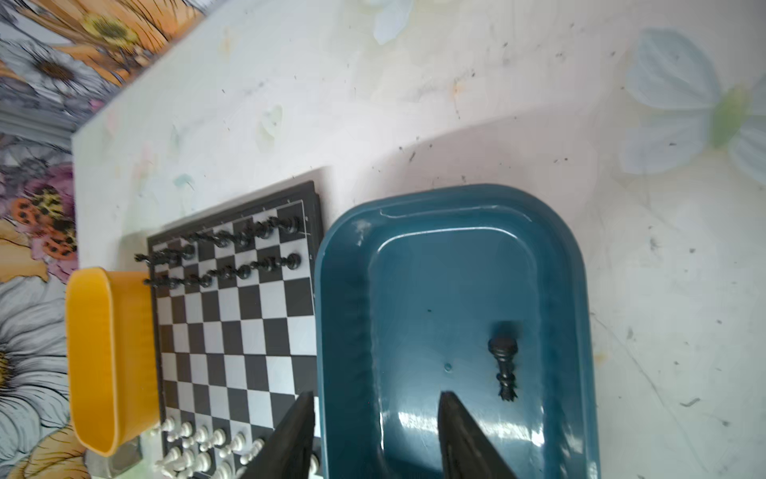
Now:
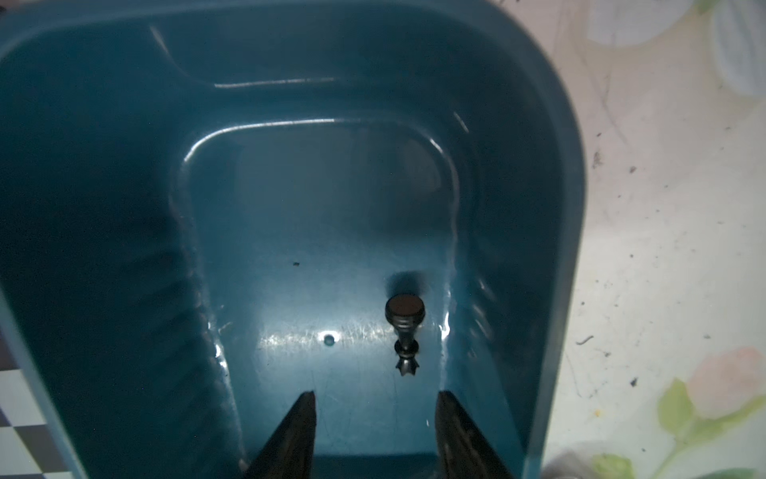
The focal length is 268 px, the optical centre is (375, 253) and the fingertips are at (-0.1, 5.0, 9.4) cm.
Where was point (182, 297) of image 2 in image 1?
[364, 325]
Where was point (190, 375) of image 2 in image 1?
[362, 374]
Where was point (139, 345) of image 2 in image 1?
[346, 343]
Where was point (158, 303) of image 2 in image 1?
[355, 324]
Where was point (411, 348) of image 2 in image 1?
[509, 377]
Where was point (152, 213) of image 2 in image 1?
[358, 278]
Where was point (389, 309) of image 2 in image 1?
[490, 343]
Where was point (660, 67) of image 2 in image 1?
[692, 182]
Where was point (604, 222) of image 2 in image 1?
[677, 291]
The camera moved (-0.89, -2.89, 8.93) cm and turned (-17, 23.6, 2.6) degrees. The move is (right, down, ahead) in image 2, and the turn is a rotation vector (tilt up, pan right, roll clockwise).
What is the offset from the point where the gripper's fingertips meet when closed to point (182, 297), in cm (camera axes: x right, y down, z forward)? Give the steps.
Same point in image 1: (364, 325)
Lens distortion: small
With the camera's turn undone = (364, 325) rotated by (17, -23.6, -2.6) degrees = (248, 249)
Shift in x = 248 − 182 = 66 px
Pixels from centre = 248 − 375 = -127 px
Depth = (focal length × move right − pixels from centre × move ahead) / shift = (268 × (-0.89) − (-127) × 8.93) / 66 = (-238.52 − (-1134.11)) / 66 = 895.59 / 66 = 13.6 cm
Right of the camera = (x − centre x) × depth / focal length = (182 − 375) × 13.6 / 268 = -9.8 cm
Down from the camera = (y − centre y) × depth / focal length = (297 − 253) × 13.6 / 268 = 2.2 cm
Offset = (right, down, depth) − fingertips = (-9.8, 2.2, 13.6) − (-0.1, 5.0, 9.4) = (-9.7, -2.8, 4.2) cm
If I closed now, would that point be between the fingertips? no
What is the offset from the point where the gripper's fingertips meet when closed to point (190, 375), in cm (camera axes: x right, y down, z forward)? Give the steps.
Same point in image 1: (362, 374)
Lens distortion: small
With the camera's turn undone = (362, 374) rotated by (17, -23.6, -2.6) degrees = (252, 297)
Shift in y = 297 − 375 = -78 px
Pixels from centre = 297 − 253 = 44 px
Depth = (focal length × move down − pixels from centre × move ahead) / shift = (268 × (-2.89) − 44 × 8.93) / (-78) = (-774.52 − 392.92) / (-78) = -1167.44 / (-78) = 15.0 cm
Right of the camera ≈ -10.3 cm
Down from the camera ≈ 6.3 cm
Offset = (right, down, depth) − fingertips = (-10.3, 6.3, 15.0) − (-0.1, 5.0, 9.4) = (-10.2, 1.3, 5.6) cm
If I closed now, would that point be between the fingertips? no
